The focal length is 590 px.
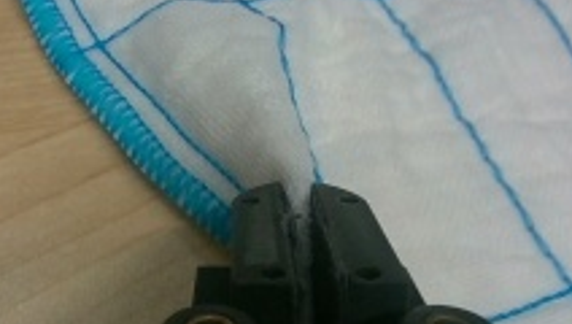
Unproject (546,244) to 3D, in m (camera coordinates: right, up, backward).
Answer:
(0.060, -0.019, -0.139)

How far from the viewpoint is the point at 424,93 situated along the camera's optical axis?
0.515 ft

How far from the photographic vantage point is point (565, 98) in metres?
0.169

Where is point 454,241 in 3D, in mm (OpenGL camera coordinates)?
(37, -18, -132)

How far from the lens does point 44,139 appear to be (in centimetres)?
12.1

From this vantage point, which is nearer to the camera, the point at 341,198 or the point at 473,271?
the point at 341,198

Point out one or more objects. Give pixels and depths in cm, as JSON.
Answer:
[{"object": "cloth", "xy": [505, 55], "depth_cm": 17.3}]

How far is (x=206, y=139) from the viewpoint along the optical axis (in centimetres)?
11.4

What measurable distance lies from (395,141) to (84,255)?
0.077 metres

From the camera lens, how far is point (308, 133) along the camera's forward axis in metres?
0.132

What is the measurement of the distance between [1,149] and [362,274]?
3.18 inches

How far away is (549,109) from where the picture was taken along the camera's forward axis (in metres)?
0.165

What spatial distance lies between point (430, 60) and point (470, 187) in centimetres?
4.0

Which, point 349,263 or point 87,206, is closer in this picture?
point 349,263

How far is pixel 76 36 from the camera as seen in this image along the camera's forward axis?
13.8 cm

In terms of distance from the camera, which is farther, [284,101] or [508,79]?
[508,79]

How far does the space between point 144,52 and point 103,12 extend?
0.064ft

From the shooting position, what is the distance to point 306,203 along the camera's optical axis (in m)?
0.106
